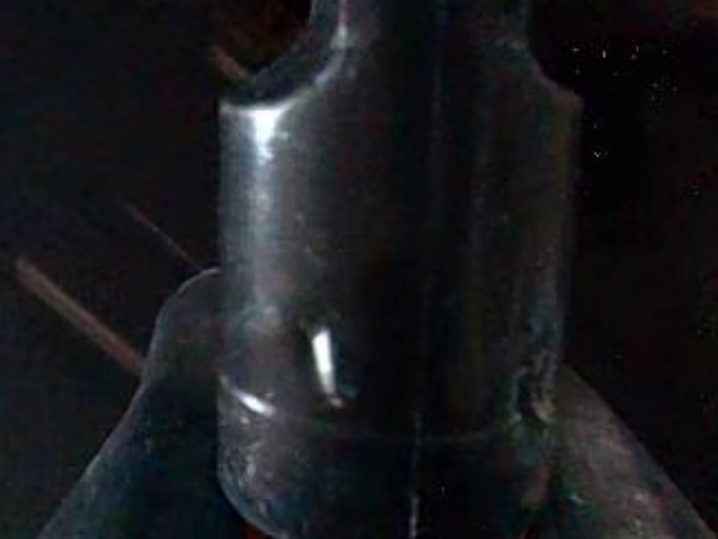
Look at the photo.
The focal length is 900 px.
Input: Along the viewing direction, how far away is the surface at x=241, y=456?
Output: Around 6.0 cm.
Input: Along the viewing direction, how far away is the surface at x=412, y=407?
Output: Around 5.6 cm.
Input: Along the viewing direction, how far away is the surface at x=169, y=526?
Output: Around 5.9 cm.
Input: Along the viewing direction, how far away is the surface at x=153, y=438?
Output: Around 6.5 cm.
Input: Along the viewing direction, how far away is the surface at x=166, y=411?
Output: Around 6.7 cm.
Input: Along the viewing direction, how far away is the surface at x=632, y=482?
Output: Around 6.7 cm.
